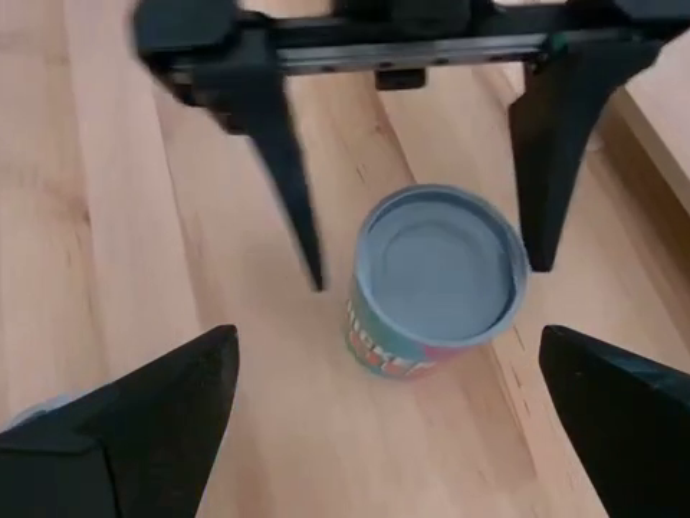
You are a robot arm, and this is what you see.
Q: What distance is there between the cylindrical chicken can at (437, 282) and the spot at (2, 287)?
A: 8.7 inches
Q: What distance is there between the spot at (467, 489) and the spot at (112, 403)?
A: 7.7 inches
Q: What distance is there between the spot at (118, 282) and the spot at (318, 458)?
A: 5.3 inches
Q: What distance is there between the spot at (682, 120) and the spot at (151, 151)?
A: 11.9 inches
